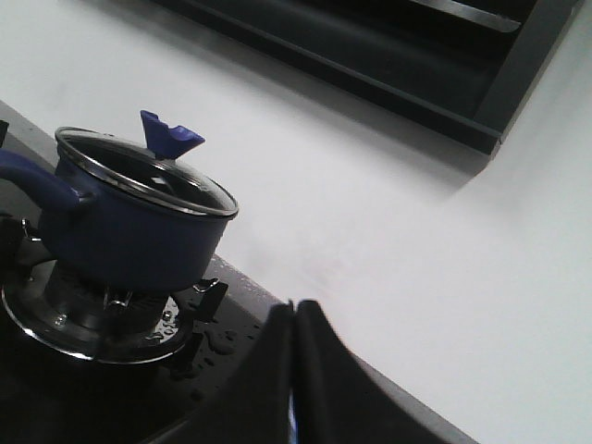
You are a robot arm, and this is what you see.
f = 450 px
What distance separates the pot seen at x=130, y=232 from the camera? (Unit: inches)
14.5
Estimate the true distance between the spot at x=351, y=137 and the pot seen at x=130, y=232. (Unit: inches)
14.2
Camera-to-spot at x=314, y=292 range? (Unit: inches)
25.9
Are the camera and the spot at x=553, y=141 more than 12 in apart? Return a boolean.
true
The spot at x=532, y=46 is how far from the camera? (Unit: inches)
18.7
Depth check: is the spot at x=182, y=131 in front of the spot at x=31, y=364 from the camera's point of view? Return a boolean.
false
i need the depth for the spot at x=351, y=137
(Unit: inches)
25.0
